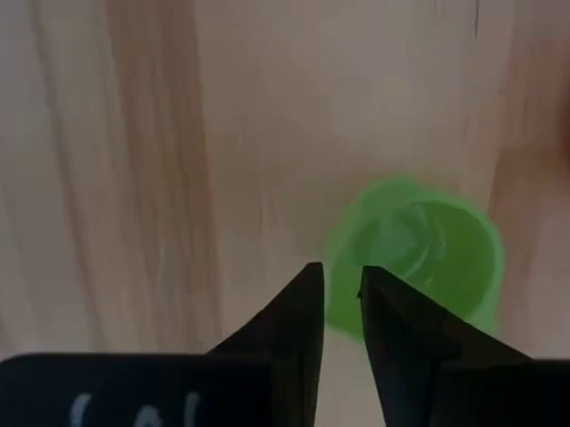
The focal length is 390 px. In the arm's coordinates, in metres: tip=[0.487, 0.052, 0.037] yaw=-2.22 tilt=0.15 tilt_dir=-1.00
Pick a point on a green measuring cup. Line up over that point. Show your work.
Green measuring cup: pixel (418, 261)
Where the gripper would land: (335, 246)
Error right in the picture ≈ 0.033 m
Error up in the picture ≈ -0.007 m
Picture right, in the arm's axes = (cos(yaw), sin(yaw)) = (cos(-2.22), sin(-2.22)) = (-0.605, -0.797)
Picture up, in the arm's axes = (-sin(yaw), cos(yaw)) = (0.797, -0.605)
Move = error right · picture right + error up · picture up = 0.033 · (-0.605, -0.797) + (-0.007) · (0.797, -0.605) = (-0.026, -0.022) m
Target = tip + move = (0.487, 0.052) + (-0.026, -0.022) = (0.461, 0.030) m
Distance to move = √((-0.026)² + (-0.022)²) = 0.034 m
Already lined up (within 0.02 m)? 0.034 ≥ 0.02, so no
